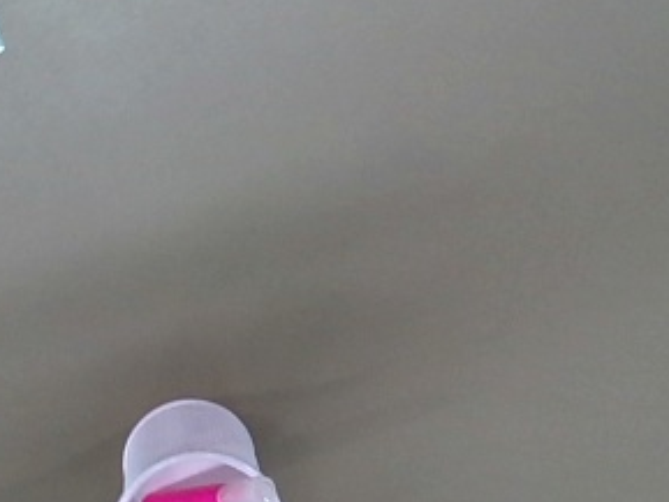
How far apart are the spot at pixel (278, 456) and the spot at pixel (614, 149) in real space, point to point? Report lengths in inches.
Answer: ~11.2 inches
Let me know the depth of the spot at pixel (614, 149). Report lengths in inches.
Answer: ~22.8 inches
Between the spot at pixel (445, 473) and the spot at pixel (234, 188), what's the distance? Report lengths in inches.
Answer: ~9.1 inches
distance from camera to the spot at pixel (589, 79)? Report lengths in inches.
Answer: ~22.4 inches
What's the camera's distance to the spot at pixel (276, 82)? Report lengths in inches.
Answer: ~20.8 inches
